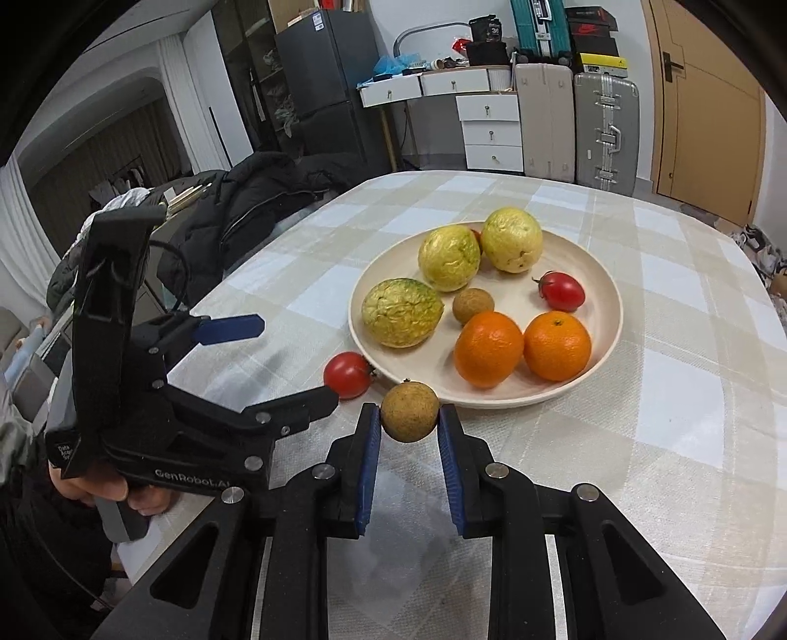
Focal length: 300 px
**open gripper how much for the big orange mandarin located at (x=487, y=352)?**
3.7 cm

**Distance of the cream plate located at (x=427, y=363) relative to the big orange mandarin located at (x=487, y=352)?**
5.7 cm

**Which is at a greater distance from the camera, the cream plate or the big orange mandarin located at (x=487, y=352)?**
the cream plate

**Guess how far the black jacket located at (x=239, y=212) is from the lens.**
63.2 cm

